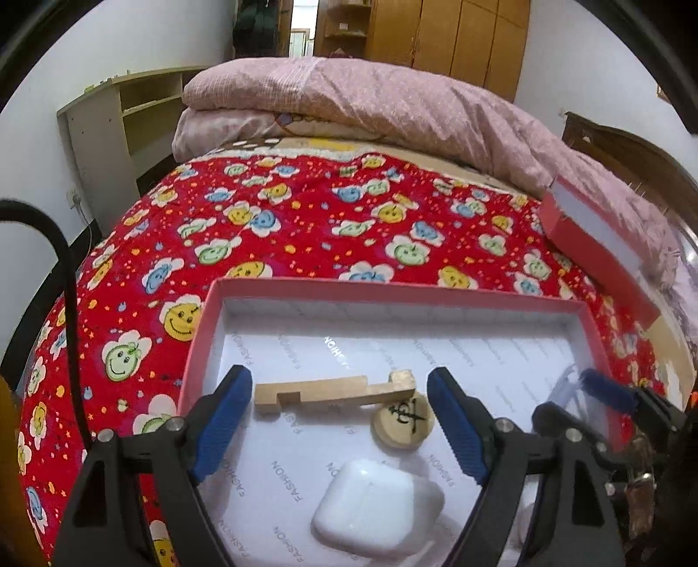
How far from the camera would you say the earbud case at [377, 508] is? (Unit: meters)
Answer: 0.085 m
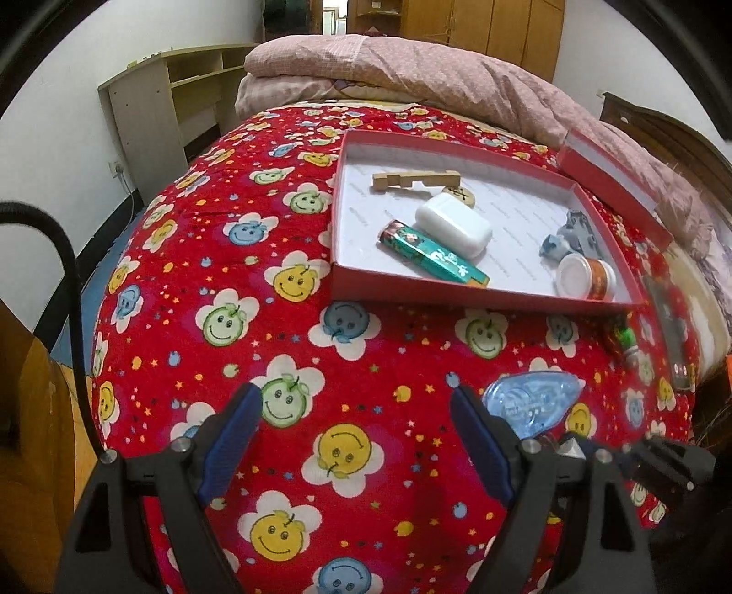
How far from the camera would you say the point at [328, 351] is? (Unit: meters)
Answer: 0.154 m
